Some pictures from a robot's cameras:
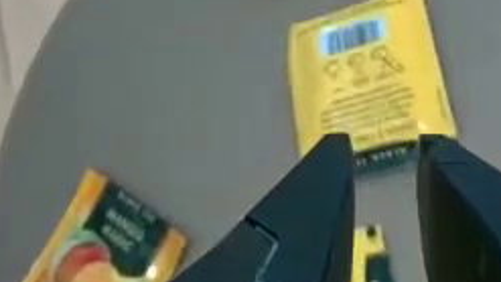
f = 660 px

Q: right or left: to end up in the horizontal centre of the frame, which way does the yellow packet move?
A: Left.
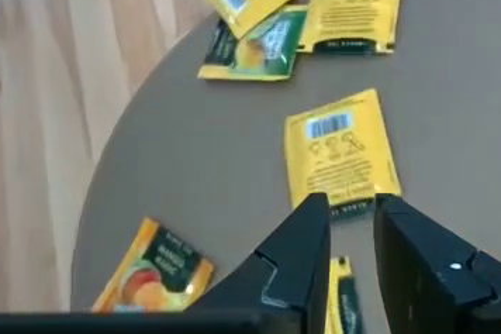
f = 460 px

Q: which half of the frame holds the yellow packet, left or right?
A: Right.
